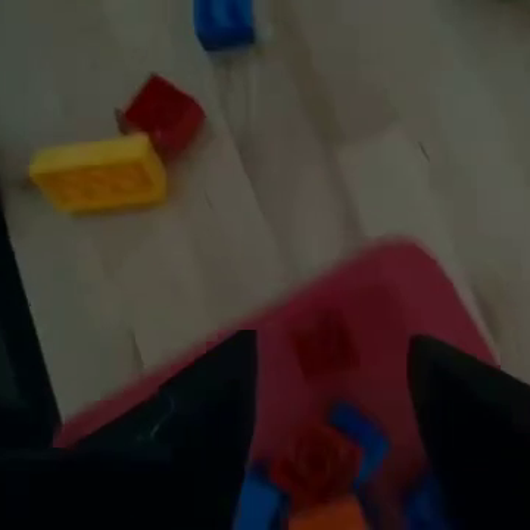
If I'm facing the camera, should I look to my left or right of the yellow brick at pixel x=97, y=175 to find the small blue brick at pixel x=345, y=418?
Left
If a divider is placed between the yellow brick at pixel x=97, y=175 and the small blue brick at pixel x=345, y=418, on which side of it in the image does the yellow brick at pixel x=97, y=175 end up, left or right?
Left
